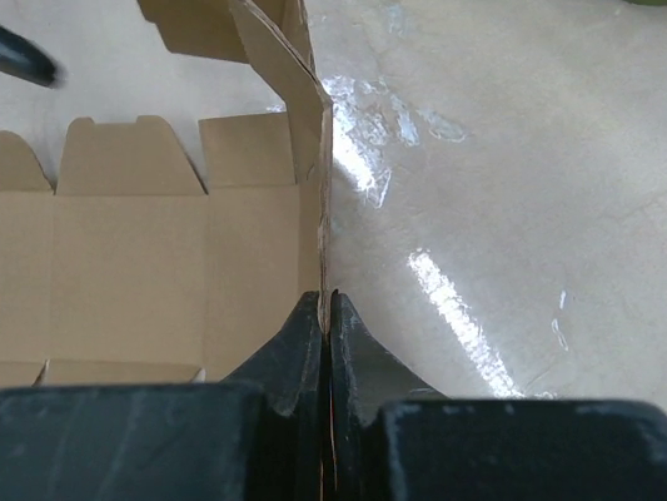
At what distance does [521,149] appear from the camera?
0.916 ft

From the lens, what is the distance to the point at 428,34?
0.295 m

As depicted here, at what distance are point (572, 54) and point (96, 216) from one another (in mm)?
296

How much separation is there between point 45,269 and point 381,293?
202mm

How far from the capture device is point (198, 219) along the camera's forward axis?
0.287m

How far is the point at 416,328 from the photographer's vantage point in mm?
273

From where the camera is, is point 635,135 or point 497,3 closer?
point 635,135

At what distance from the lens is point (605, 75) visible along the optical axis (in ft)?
0.914

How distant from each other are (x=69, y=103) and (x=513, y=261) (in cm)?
29.7

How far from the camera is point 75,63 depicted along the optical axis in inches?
12.76

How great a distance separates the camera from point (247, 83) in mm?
306

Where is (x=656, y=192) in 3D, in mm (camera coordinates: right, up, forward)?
(177, 32, 267)

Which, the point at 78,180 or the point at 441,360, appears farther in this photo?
the point at 78,180

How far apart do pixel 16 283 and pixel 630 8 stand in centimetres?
40.1

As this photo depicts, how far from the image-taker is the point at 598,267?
26.5 cm

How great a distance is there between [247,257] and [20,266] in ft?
0.470

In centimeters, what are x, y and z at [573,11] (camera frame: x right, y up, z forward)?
(14.2, 14.1, 28.6)

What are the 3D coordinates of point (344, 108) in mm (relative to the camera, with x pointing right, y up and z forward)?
(7, 86, 296)

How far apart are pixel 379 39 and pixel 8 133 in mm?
234

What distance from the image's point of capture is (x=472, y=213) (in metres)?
0.278
